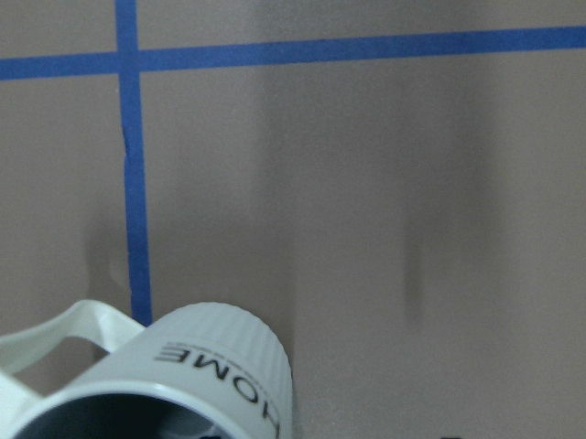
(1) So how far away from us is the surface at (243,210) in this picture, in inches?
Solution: Maybe 7.9 inches.
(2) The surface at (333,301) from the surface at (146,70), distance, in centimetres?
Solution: Just about 14.0 centimetres.
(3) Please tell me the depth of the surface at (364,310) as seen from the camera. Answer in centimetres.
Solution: Depth: 20.0 centimetres.
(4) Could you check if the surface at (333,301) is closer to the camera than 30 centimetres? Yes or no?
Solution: Yes
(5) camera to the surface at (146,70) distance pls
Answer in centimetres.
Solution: About 19.9 centimetres.
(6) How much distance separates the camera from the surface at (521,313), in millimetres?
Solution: I'd say 197 millimetres.
